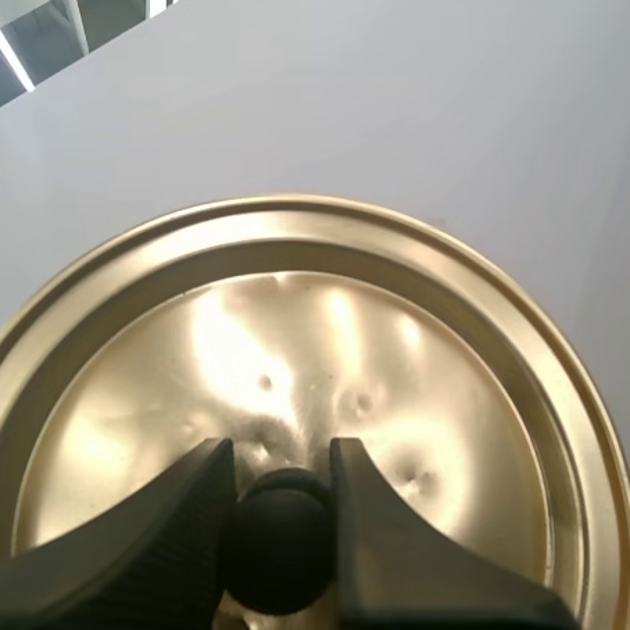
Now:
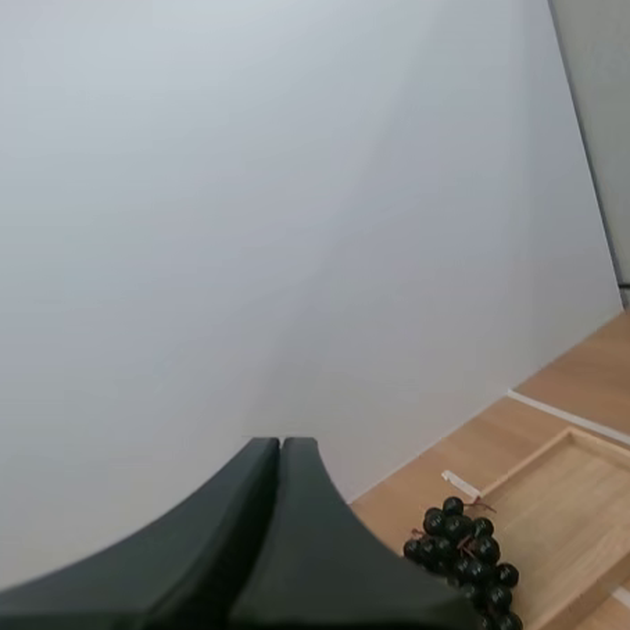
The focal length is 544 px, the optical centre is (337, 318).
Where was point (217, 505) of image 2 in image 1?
on the gripper
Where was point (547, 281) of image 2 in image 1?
out of view
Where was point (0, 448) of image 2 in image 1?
out of view
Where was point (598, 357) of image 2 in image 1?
out of view
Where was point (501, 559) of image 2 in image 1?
out of view
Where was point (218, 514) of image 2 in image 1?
on the gripper
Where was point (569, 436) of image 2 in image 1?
out of view
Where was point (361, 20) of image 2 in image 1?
[569, 157]
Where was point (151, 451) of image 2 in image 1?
out of view
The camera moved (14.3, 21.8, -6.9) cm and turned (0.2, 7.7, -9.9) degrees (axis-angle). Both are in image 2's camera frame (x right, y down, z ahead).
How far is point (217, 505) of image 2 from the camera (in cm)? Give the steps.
Match in image 1: it moves with the camera, so can't triangulate
Estimated depth ≈ 8.3 cm
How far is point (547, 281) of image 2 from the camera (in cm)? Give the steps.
Match in image 1: out of view, so can't triangulate
Estimated depth ≈ 78.1 cm
